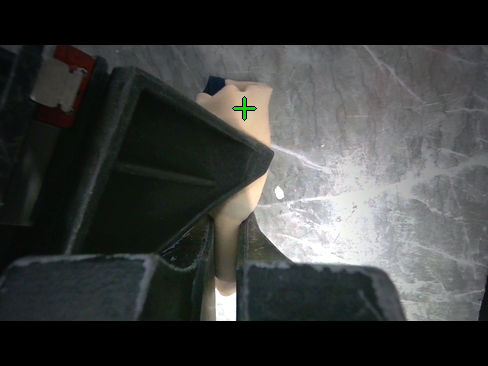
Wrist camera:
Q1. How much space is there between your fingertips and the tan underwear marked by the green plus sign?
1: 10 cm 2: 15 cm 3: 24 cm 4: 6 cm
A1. 4: 6 cm

